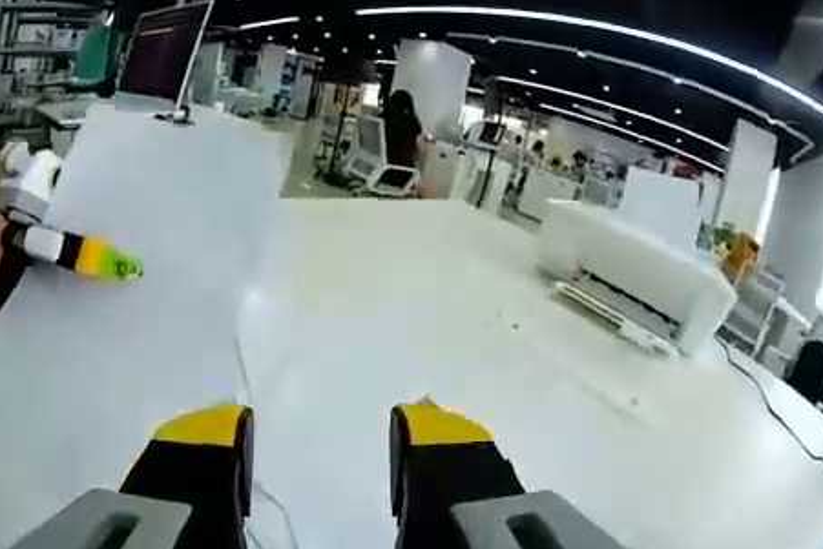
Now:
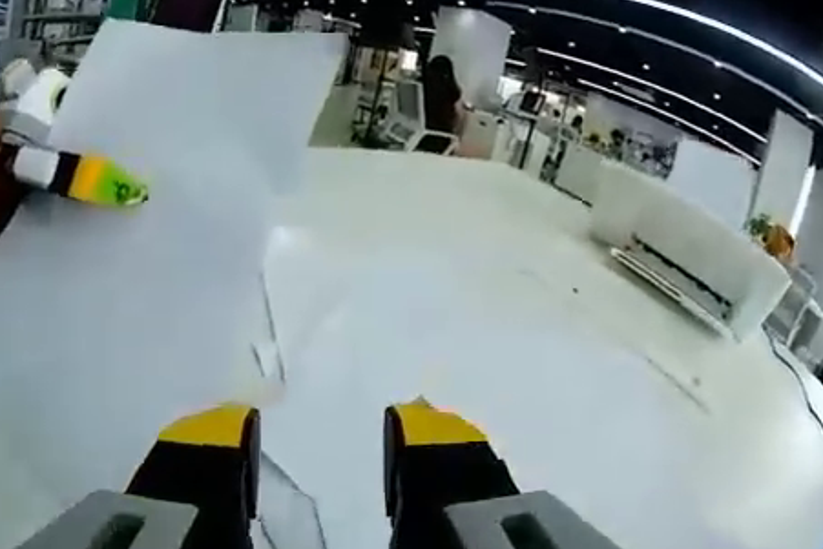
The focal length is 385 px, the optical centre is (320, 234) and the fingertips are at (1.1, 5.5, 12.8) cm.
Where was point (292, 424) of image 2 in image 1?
[270, 454]
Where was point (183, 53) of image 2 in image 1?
[164, 141]
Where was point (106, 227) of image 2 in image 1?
[105, 295]
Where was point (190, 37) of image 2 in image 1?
[170, 125]
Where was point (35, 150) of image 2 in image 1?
[42, 229]
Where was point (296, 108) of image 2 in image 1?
[263, 188]
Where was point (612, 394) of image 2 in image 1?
[545, 418]
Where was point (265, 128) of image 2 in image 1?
[237, 205]
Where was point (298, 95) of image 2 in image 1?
[265, 177]
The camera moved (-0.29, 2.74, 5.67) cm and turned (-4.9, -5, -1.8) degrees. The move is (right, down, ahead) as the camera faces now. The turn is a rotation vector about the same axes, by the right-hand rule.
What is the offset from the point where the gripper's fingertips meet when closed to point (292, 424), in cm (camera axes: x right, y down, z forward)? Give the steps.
Same point in image 1: (270, 454)
Lens distortion: too large to triangulate
Estimated depth ≈ 17.6 cm
Right of the camera ≈ -1.4 cm
Down from the camera ≈ 9.5 cm
Offset = (right, down, depth) - fingertips = (-1.4, 9.5, 17.6) - (1.1, 5.5, 12.8) = (-2.5, 4.0, 4.8) cm
Would the fingertips close on that exact spot? no
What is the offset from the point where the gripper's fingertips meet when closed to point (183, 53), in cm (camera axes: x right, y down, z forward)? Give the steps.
Same point in image 1: (164, 141)
Lens distortion: too large to triangulate
Estimated depth ≈ 22.7 cm
Right of the camera ≈ -9.2 cm
Down from the camera ≈ -12.2 cm
Offset = (right, down, depth) - fingertips = (-9.2, -12.2, 22.7) - (1.1, 5.5, 12.8) = (-10.3, -17.7, 9.9) cm
Would the fingertips close on that exact spot? no
